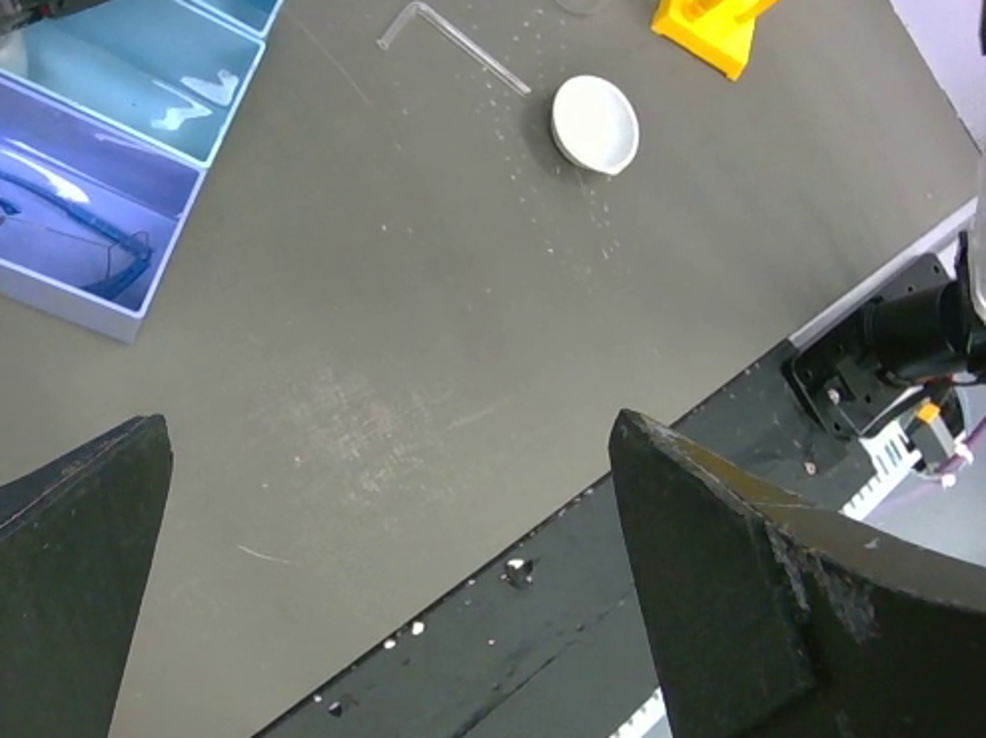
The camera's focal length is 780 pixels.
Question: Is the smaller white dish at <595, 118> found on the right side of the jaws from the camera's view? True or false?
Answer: true

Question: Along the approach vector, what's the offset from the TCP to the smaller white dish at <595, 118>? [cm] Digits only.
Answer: 35

